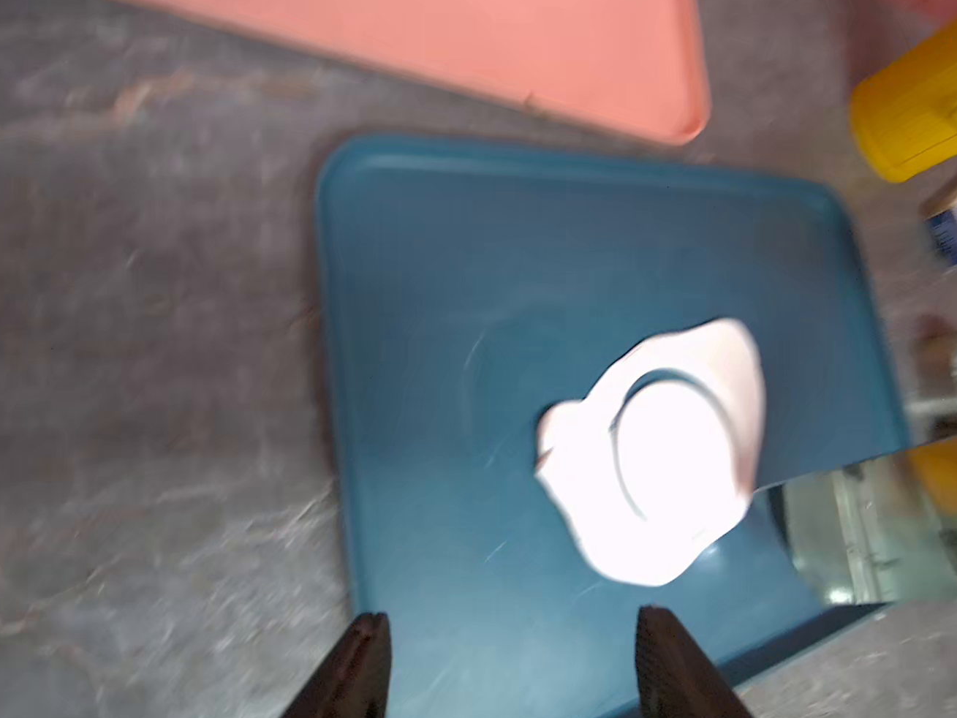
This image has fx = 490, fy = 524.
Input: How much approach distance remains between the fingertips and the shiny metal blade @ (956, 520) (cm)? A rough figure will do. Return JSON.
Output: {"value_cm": 9}
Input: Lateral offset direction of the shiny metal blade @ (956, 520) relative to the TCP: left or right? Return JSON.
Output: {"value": "right"}
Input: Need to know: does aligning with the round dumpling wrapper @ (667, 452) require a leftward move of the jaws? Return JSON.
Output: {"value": false}
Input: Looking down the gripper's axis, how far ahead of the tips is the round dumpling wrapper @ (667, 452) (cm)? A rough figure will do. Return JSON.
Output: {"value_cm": 15}
